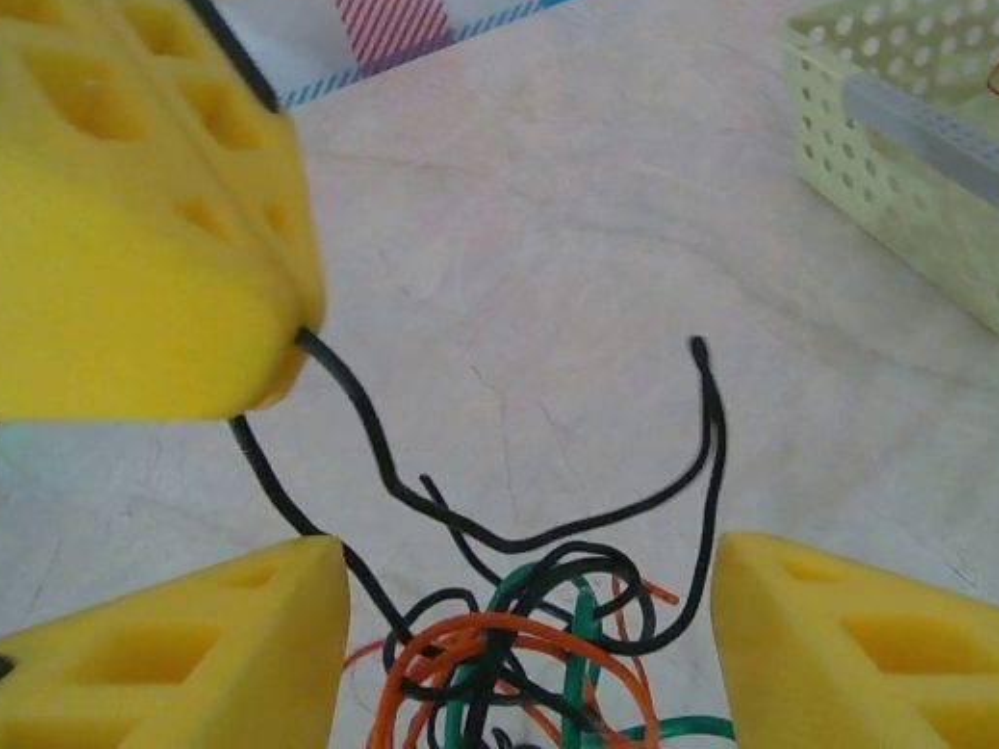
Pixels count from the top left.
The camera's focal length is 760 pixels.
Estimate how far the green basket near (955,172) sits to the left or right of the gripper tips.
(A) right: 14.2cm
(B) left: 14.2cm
(A)
